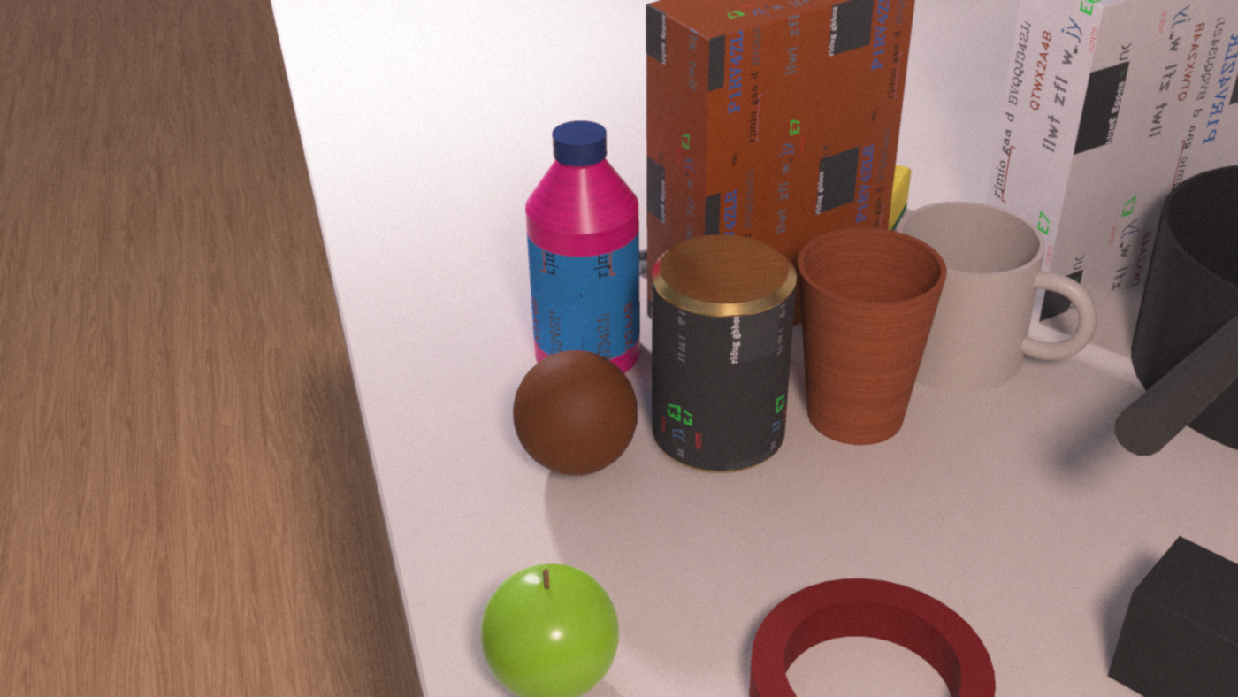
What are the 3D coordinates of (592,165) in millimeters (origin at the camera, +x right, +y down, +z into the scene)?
(-15, -99, 720)

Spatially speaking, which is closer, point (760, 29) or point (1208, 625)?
point (1208, 625)

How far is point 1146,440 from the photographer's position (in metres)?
0.56

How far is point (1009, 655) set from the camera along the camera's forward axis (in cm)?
60.8

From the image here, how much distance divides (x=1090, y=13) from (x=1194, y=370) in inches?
8.86

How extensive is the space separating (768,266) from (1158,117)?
276mm

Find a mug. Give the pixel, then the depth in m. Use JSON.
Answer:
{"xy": [989, 304], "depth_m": 0.733}

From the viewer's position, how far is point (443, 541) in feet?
2.21

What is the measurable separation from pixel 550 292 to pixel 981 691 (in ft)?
1.06

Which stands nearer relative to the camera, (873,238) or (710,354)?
(710,354)

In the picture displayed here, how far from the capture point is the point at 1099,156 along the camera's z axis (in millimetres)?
767

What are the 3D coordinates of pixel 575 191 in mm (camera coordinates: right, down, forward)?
(-24, -85, 720)

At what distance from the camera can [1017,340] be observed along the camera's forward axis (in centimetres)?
75.9

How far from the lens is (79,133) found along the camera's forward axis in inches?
107.54

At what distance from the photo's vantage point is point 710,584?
648mm

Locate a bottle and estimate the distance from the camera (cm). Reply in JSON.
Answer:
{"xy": [584, 251], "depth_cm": 72.8}

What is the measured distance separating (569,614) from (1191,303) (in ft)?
1.26

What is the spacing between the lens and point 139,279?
7.457 feet

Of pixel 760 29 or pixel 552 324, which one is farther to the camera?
pixel 552 324
